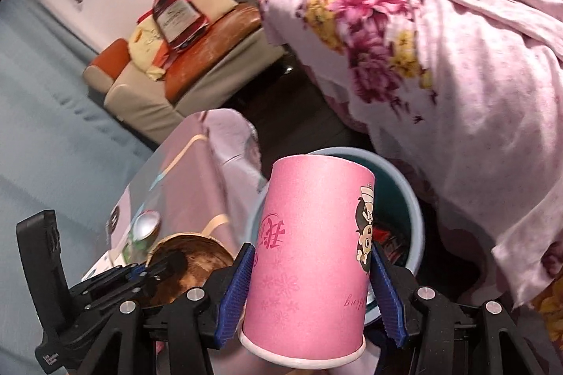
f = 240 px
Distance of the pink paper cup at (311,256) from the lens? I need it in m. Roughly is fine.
0.09
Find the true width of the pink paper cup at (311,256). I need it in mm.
52
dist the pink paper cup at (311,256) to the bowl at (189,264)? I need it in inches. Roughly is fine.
7
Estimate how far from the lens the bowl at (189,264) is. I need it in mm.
208
